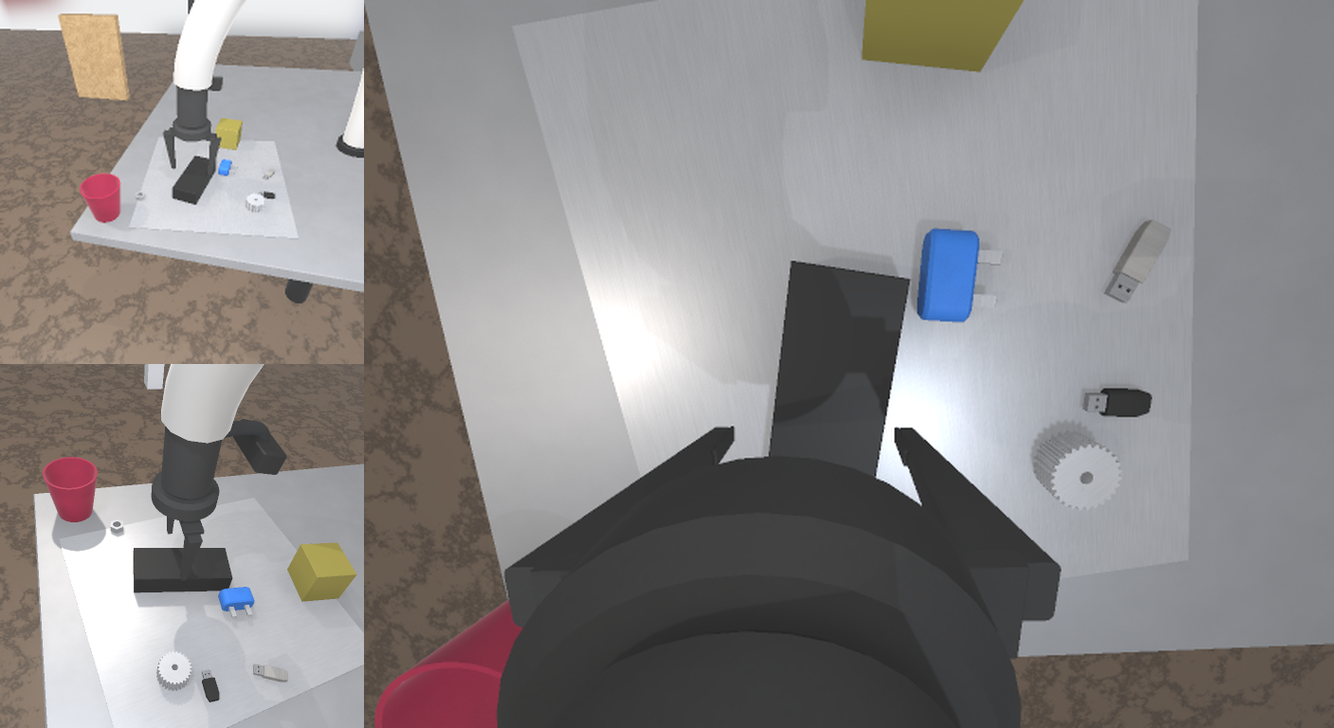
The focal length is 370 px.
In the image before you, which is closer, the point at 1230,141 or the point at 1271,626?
the point at 1230,141

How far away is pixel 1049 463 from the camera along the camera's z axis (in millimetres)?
204

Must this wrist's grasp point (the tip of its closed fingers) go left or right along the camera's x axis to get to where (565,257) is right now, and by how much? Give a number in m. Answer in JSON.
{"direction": "left", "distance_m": 0.138}

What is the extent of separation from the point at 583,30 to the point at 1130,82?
0.271 meters

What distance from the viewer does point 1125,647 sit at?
9.79 inches

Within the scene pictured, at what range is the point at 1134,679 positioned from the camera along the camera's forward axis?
1143mm

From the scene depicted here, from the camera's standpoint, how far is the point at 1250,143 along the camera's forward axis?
0.191 meters

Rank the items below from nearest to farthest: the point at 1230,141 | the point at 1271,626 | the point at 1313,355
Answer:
the point at 1230,141, the point at 1313,355, the point at 1271,626

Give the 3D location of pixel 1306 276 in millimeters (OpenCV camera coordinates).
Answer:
(255, -49, 204)

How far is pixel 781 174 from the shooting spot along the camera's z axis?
19.0 centimetres

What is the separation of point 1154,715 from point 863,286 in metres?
1.813

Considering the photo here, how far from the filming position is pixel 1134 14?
178 mm

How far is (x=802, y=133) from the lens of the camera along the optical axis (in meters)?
0.186

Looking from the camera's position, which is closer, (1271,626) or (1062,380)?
(1062,380)

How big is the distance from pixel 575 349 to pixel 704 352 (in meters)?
0.073

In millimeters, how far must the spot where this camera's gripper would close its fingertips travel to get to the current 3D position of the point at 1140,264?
191

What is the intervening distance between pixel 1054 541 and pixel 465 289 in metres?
0.374

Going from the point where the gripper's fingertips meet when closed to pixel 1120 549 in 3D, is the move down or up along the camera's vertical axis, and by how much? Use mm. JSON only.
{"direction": "down", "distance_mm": 86}

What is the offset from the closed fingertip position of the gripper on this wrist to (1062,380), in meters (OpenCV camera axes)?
(0.140, -0.023, 0.041)

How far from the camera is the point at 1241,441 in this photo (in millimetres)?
222

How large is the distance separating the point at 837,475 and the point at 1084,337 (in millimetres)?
203

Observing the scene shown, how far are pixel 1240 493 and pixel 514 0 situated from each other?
48.2 centimetres

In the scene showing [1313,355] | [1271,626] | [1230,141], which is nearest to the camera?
[1230,141]

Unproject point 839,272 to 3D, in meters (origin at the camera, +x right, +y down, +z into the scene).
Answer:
(-0.005, -0.042, 0.168)

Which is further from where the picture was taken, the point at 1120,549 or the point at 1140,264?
the point at 1120,549

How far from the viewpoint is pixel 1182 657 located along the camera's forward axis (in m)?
1.131

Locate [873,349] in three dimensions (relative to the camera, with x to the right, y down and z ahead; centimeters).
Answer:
(1.2, -0.7, 17.5)
